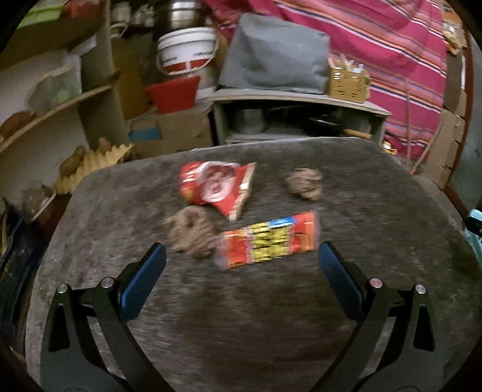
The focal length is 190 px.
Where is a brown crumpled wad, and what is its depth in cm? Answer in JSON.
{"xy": [191, 232], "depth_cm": 17.3}
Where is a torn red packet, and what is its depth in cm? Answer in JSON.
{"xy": [218, 187], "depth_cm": 24.1}
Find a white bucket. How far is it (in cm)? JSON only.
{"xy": [188, 51], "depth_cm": 63.6}
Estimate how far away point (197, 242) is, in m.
0.173
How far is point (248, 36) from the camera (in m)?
0.561
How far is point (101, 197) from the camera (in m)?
0.266
